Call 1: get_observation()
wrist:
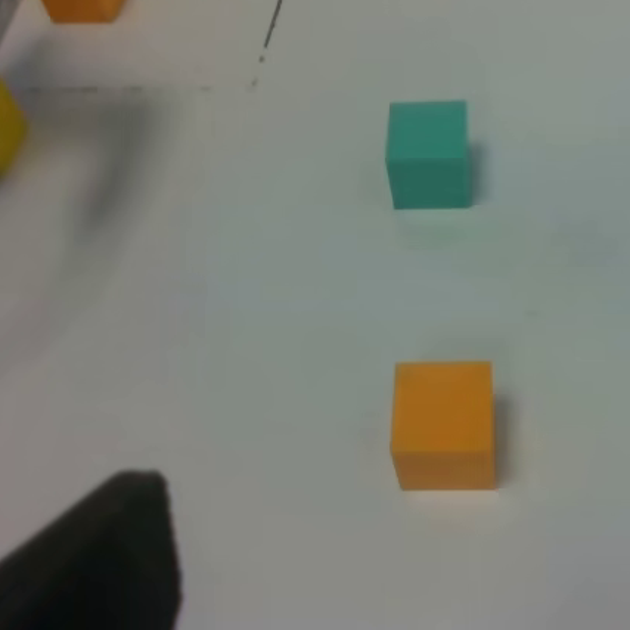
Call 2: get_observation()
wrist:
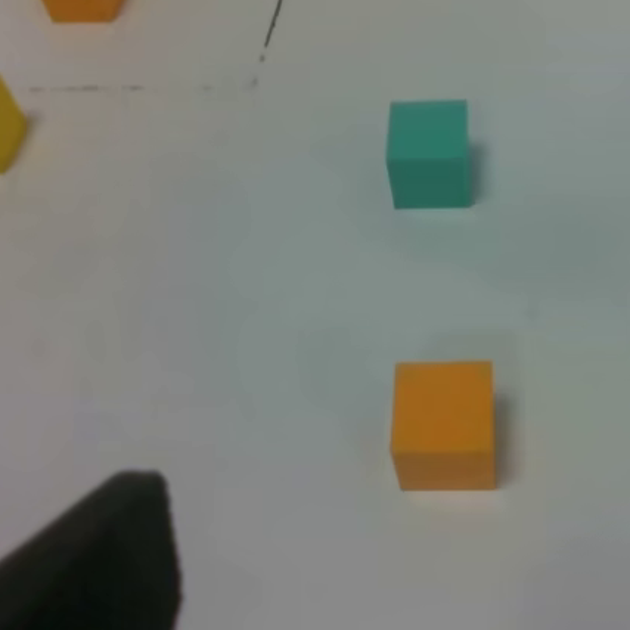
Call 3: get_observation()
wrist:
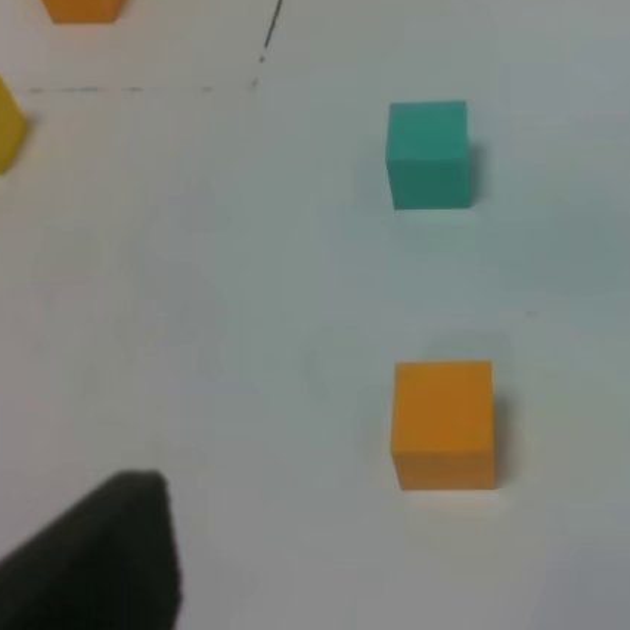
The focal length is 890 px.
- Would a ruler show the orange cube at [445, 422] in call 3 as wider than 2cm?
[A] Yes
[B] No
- A
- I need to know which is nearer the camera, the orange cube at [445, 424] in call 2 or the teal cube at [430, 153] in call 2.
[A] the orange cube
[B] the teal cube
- A
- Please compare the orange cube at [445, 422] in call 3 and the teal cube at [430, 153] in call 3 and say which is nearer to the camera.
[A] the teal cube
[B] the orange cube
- B
